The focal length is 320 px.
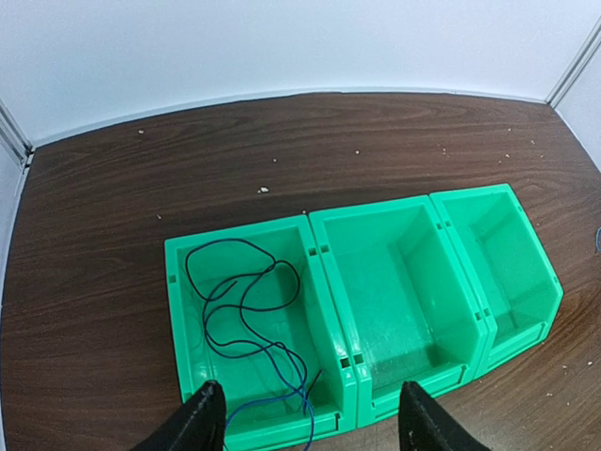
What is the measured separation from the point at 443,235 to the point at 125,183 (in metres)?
0.370

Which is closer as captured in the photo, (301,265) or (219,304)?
(301,265)

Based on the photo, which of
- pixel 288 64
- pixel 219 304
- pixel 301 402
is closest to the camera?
pixel 301 402

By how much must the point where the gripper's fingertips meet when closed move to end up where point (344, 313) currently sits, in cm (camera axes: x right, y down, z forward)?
(2.5, 0.4, 13.2)

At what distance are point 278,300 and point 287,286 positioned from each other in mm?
17

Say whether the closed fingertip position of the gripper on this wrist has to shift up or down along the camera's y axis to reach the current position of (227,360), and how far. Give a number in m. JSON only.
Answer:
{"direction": "down", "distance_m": 0.063}

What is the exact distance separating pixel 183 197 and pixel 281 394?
241 millimetres

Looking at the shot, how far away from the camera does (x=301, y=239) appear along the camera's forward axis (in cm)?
25.1

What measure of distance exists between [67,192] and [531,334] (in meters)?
0.589

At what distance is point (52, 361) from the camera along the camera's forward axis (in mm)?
240

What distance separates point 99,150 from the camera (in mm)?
374

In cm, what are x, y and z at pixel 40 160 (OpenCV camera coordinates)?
(-41.3, -11.5, 35.8)

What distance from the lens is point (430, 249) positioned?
0.929 feet

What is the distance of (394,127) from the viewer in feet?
1.472

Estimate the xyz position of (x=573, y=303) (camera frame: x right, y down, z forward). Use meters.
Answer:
(0.380, 0.098, 0.337)

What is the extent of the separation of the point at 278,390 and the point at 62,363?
0.230m

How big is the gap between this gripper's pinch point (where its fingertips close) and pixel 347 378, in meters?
0.122

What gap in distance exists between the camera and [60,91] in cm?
34.1

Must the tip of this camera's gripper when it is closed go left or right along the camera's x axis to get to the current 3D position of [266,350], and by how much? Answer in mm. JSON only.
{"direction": "left", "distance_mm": 40}

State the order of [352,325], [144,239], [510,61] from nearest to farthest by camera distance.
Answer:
1. [352,325]
2. [144,239]
3. [510,61]

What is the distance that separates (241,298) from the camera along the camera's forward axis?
0.982ft

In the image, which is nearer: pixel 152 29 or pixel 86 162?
pixel 152 29

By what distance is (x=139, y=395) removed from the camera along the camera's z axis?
0.799ft

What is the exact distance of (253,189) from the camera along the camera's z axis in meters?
0.366

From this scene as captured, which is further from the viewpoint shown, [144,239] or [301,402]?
[144,239]

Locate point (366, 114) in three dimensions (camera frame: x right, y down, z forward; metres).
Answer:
(0.089, -0.185, 0.456)

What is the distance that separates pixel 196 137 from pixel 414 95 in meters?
0.372
